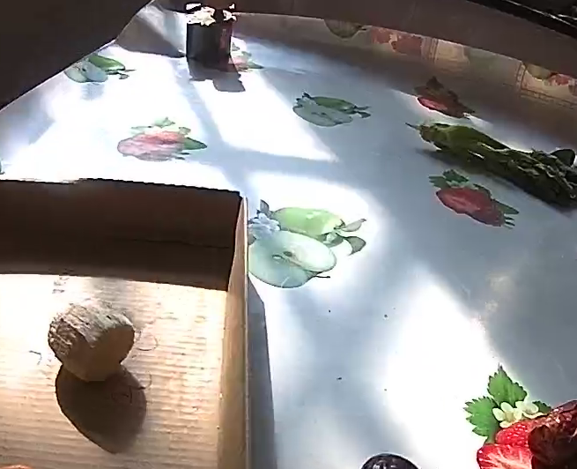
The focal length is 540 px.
[INFO] nearer of point (x=105, y=230) and point (x=255, y=137): Point (x=105, y=230).
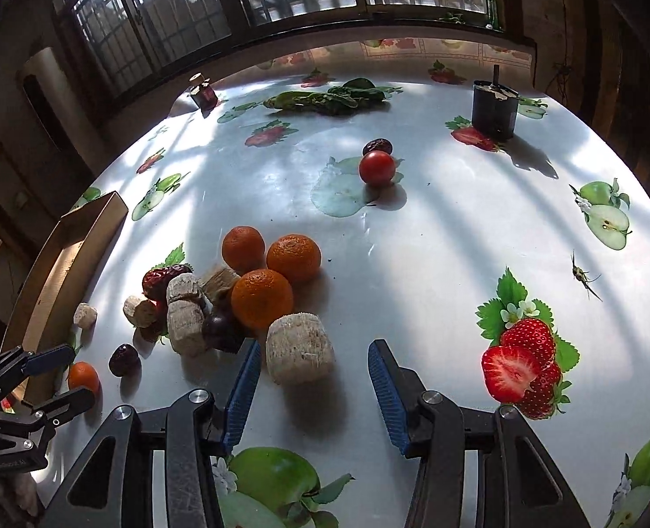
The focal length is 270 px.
[INFO] nearer of the cherry tomato seen at (x=377, y=168) and the small bottle seen at (x=204, y=92): The cherry tomato.
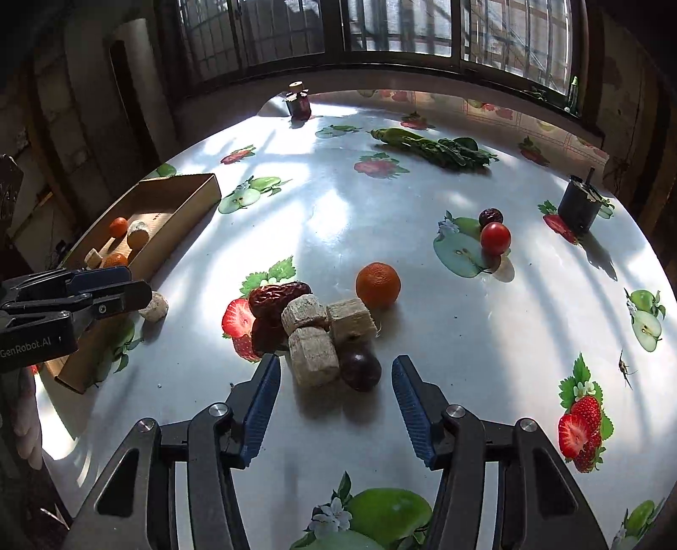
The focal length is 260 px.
[INFO] nearer of the dark jar seen at (x=299, y=104) and point (x=353, y=448): Point (x=353, y=448).
